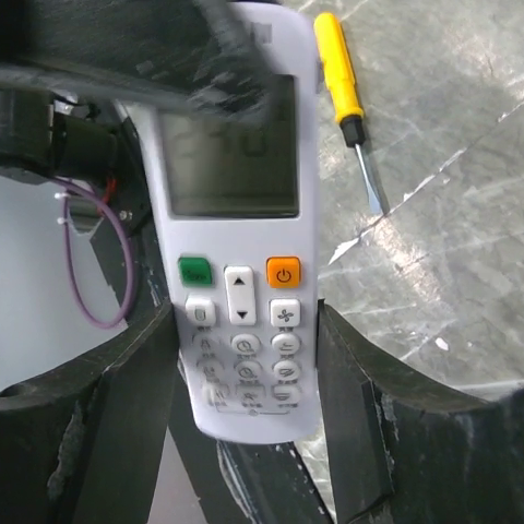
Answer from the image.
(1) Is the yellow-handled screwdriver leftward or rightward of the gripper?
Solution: right
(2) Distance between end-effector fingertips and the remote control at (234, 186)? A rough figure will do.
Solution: approximately 5 centimeters
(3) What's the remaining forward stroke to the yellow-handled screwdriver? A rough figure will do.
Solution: approximately 19 centimeters
